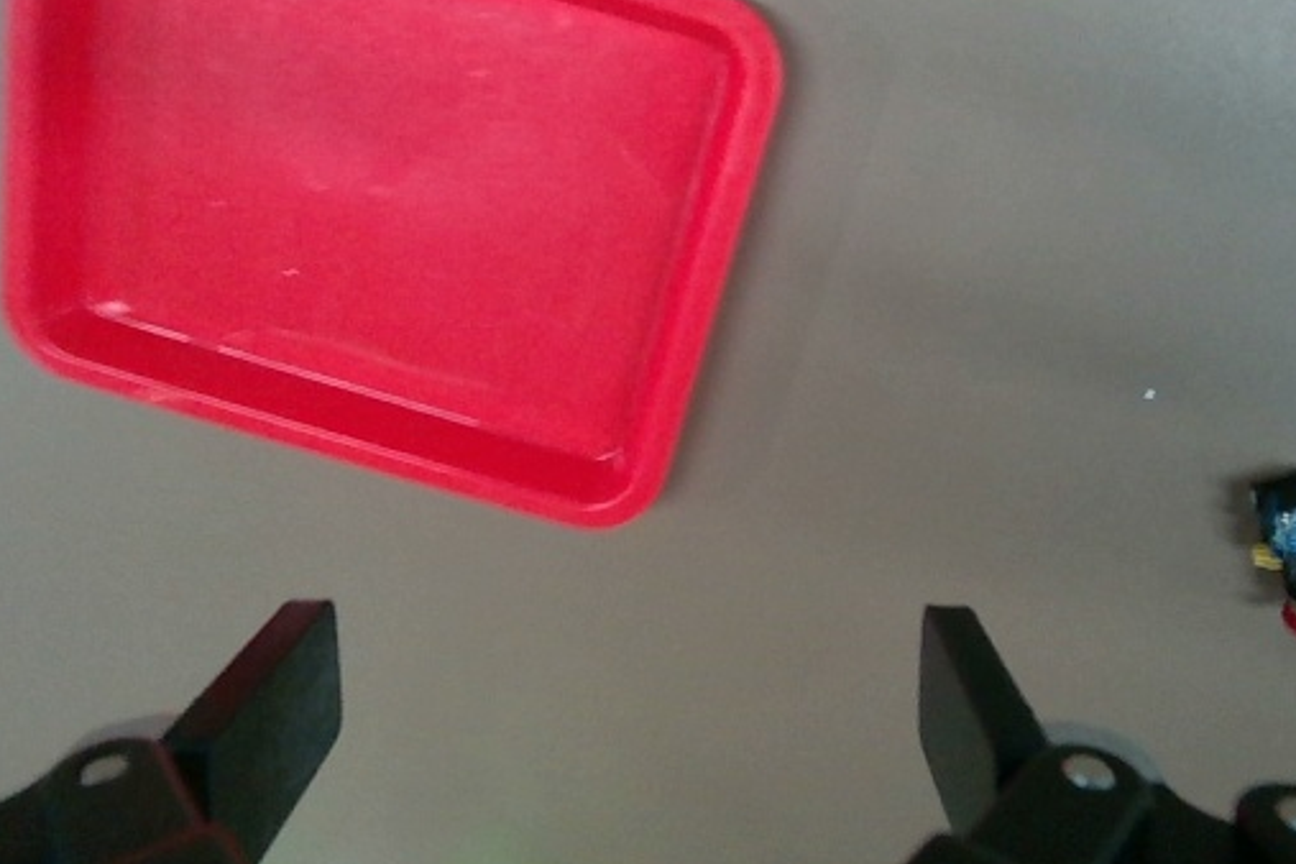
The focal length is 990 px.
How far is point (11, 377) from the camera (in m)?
0.523
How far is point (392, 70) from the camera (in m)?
0.449
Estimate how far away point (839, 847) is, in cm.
58.7
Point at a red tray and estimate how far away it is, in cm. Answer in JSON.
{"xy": [382, 177], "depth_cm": 46.7}
